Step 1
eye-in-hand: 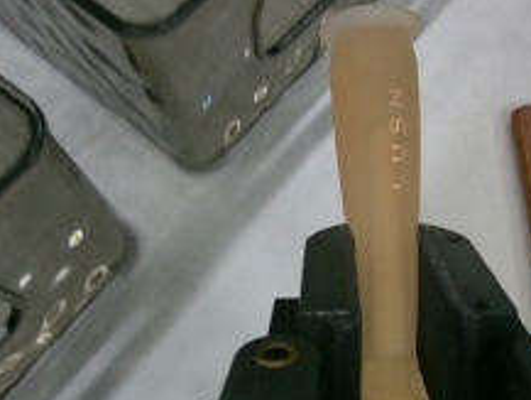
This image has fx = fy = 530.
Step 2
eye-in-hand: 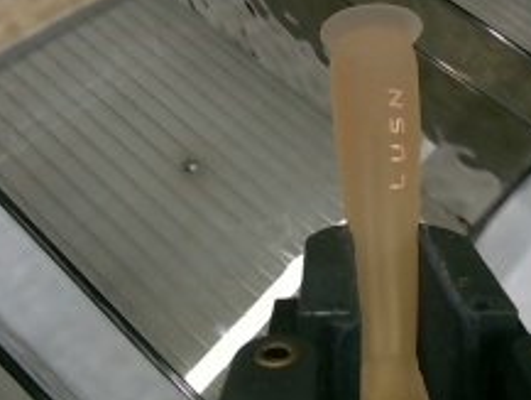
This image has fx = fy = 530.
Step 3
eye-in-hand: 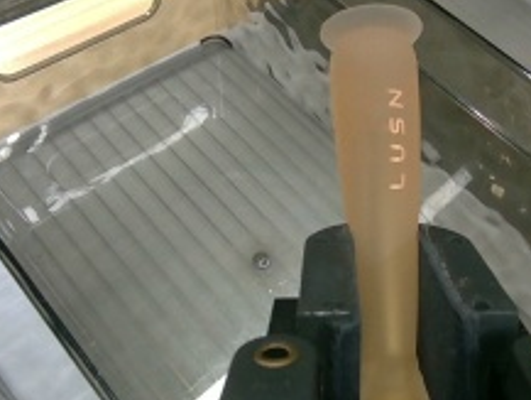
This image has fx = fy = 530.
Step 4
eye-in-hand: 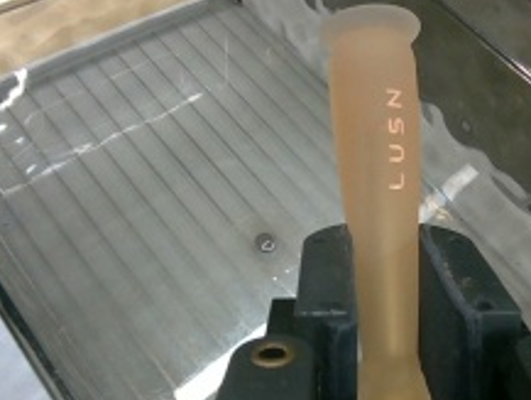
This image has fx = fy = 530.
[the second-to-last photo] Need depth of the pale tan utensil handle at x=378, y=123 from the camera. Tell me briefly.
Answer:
9.1 cm or so.
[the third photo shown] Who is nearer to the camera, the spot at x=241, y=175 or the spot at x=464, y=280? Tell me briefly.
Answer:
I'd say the spot at x=464, y=280.
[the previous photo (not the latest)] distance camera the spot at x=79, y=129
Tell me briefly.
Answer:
Close to 27.7 cm.
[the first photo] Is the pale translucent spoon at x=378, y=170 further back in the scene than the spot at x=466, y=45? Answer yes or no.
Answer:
no
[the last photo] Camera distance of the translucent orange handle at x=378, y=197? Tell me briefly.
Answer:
Roughly 9.2 cm.
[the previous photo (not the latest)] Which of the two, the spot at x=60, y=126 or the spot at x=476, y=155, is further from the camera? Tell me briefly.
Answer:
The more distant is the spot at x=60, y=126.
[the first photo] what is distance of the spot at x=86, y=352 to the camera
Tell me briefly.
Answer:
17.3 cm.
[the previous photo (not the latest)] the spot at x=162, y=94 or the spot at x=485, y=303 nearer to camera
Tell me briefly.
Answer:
Should be the spot at x=485, y=303.
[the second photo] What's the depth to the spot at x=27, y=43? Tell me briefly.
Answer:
It's 31.5 cm away.
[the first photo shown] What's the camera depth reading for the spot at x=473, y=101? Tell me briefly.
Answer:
About 19.9 cm from the camera.
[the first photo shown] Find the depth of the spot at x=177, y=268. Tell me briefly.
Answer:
18.1 cm or so.
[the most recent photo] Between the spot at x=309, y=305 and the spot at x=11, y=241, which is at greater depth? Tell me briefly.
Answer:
The spot at x=11, y=241.
